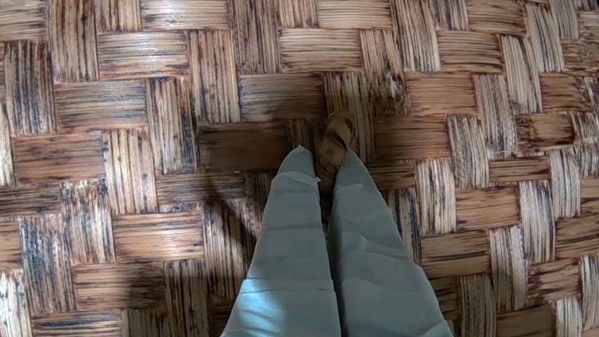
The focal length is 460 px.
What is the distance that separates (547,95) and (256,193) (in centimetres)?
10.6

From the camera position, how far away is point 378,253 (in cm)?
10.0

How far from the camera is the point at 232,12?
138mm

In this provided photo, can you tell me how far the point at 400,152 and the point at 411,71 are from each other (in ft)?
0.087

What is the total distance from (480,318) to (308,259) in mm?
85

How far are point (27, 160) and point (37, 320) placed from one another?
46 mm

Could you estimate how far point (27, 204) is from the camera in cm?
12.5

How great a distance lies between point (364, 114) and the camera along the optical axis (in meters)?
0.142

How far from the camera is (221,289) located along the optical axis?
0.435ft

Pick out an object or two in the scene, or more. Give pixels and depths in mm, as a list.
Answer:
- bamboo steamer lid (111, 100): 130 mm

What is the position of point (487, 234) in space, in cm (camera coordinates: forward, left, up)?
(15.2, -6.1, -2.2)

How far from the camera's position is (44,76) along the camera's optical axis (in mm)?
127

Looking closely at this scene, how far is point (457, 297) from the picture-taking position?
148 mm

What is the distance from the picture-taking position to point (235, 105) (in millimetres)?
135

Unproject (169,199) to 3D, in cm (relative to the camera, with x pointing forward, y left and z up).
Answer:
(13.1, 3.8, -0.9)
